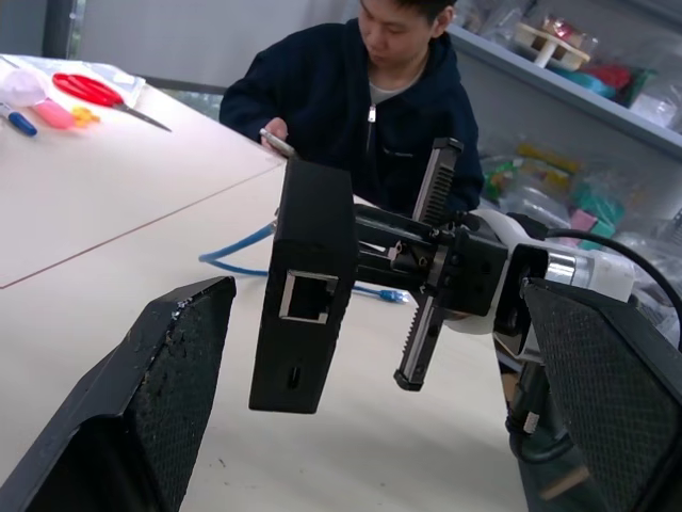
### Distance of pixel 603,312 from the lens?
A) 15.7 cm B) 7.5 cm C) 33.1 cm D) 3.6 cm
B)

### Is it the case that pixel 314,184 is closer to the camera than pixel 384,283?
A) No B) Yes
B)

### Pixel 384,283 to pixel 410,31, how far?
A) 72.0 cm B) 144.0 cm C) 287.9 cm
A)

### distance from pixel 201,257 to pixel 308,331?
A) 50.9 cm B) 14.6 cm C) 27.3 cm D) 94.9 cm
C)

### How far away does pixel 410,31 sit from the point where this was shot?
A) 76.3 cm B) 42.7 cm
A)

### how much further back is pixel 201,257 compared to pixel 308,331
A) 77.1 cm B) 43.7 cm C) 14.1 cm D) 24.8 cm
D)

